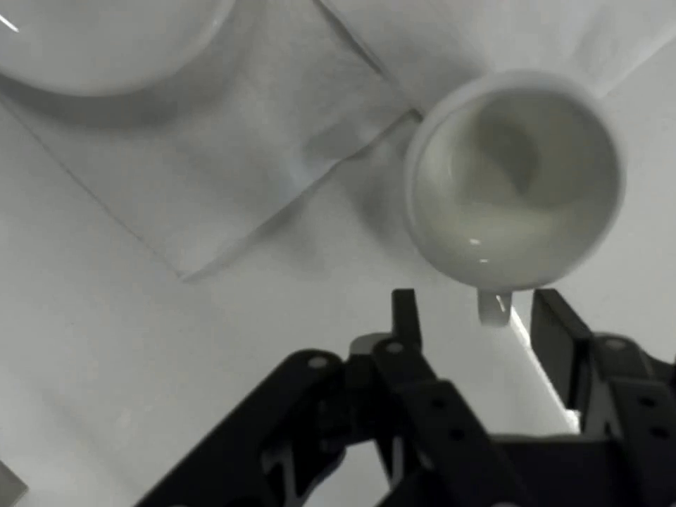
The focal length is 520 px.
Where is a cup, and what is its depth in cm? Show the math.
Position in the image: (516, 171)
Endpoints: (442, 101), (580, 260)
Span in pixels = √((580 - 442)² + (260 - 101)²) = 211 px
Physical span ≈ 7.6 cm
Depth = focal length · physical span / span in pixels = 520 · 7.6 / 211 = 18.7 cm
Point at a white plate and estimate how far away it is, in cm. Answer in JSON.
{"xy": [78, 46], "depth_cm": 17.3}
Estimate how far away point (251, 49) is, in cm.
18.1
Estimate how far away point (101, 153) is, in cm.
19.9
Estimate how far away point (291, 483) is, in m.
0.100
